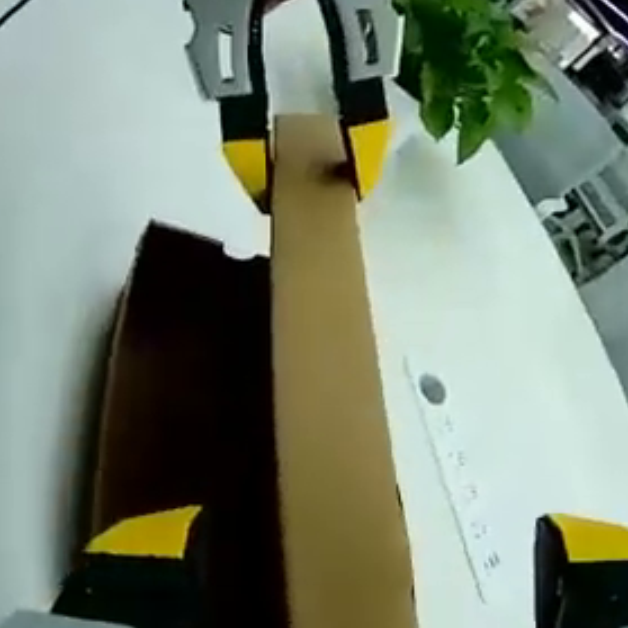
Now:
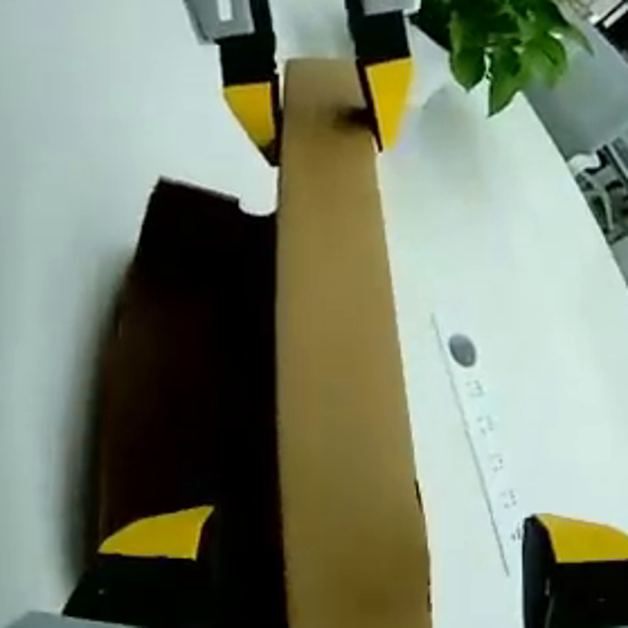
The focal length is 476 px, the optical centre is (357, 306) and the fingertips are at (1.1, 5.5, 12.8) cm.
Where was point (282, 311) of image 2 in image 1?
[277, 347]
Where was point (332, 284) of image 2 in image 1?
[319, 321]
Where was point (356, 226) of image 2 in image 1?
[341, 270]
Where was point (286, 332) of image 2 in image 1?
[281, 366]
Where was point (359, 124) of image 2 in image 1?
[341, 178]
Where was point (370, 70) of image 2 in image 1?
[352, 130]
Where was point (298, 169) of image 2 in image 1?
[288, 218]
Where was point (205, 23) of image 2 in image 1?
[208, 82]
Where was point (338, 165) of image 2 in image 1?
[323, 215]
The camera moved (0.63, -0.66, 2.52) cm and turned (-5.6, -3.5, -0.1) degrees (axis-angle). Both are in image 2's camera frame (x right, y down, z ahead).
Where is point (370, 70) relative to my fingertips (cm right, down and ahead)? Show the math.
Match in image 1: (352, 130)
Lens distortion: large, but it has little effect on this depth
Without the rotation = (352, 130) rotated by (5.6, 3.5, 0.1) degrees = (382, 75)
Shift in x = 382 - 370 = 12 px
Pixels from centre = 382 - 357 = 25 px
Depth = (focal length × move right - pixels from centre × move ahead) / shift = (476 × 0.63 - 25 × 2.52) / 12 = (299.88 - 63) / 12 = 236.88 / 12 = 19.7 cm
Right of the camera ≈ 0.6 cm
Down from the camera ≈ -10.6 cm
From the fingertips = (right, down, depth) - fingertips = (0.6, -10.6, 19.7) - (1.1, 5.5, 12.8) = (-0.5, -16.1, 6.9) cm
Between the fingers? no
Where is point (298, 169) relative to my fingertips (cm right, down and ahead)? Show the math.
Match in image 1: (288, 218)
Lens distortion: too large to triangulate
Depth ≈ 19.2 cm
Right of the camera ≈ -2.5 cm
Down from the camera ≈ -5.7 cm
From the fingertips = (right, down, depth) - fingertips = (-2.5, -5.7, 19.2) - (1.1, 5.5, 12.8) = (-3.6, -11.2, 6.4) cm
Between the fingers? no
